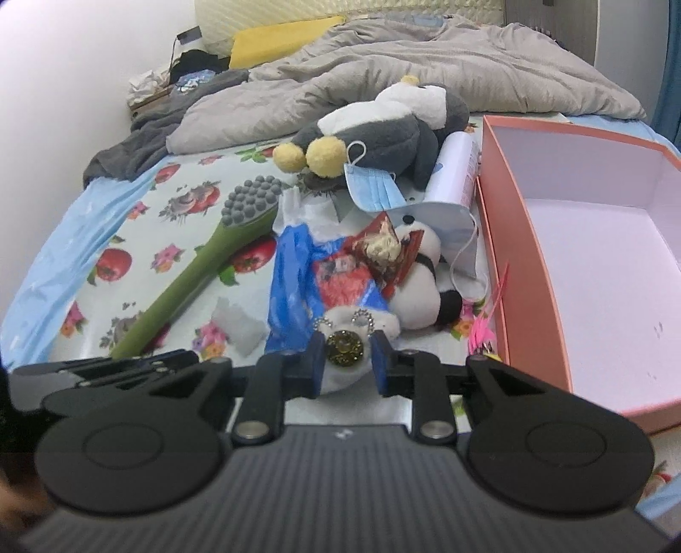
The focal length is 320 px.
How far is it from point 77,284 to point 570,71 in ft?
4.33

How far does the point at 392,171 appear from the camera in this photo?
38.9cm

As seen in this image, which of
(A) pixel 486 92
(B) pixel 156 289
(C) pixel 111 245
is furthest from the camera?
(A) pixel 486 92

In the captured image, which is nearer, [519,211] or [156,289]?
[519,211]

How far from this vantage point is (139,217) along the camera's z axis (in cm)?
49.6

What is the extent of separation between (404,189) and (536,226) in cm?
19.3

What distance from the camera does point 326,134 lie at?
1.346ft

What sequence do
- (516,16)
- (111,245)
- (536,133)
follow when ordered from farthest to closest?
(516,16) → (111,245) → (536,133)

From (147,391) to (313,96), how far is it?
24.61 inches

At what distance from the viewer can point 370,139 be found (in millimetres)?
354

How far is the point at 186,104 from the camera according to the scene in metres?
0.87

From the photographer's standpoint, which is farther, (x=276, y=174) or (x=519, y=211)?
(x=276, y=174)

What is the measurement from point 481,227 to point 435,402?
350 mm

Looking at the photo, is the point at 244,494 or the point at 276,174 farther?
the point at 276,174

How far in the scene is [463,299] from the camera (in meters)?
0.30

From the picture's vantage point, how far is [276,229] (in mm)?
396

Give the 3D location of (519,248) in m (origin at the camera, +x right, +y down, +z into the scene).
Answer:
(0.133, -0.011, 0.215)

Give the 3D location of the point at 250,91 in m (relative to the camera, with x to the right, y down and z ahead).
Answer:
(-0.258, -0.465, 0.738)

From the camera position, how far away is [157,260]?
0.42 meters

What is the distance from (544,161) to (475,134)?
0.687 feet

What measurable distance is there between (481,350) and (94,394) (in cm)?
27.2

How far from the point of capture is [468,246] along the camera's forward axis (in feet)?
0.96

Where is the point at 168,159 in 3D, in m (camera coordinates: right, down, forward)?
(-0.451, -0.264, 0.686)
